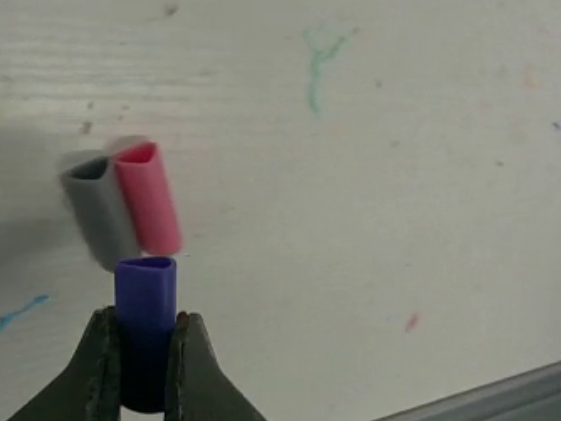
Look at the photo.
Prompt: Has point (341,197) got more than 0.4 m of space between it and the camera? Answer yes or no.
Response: No.

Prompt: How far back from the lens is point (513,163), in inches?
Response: 10 in.

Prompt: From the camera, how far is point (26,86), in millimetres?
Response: 149 mm.

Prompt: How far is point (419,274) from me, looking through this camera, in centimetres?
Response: 26 cm.

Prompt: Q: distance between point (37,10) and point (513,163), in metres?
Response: 0.19 m.

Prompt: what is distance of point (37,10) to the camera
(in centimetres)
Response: 14 cm.

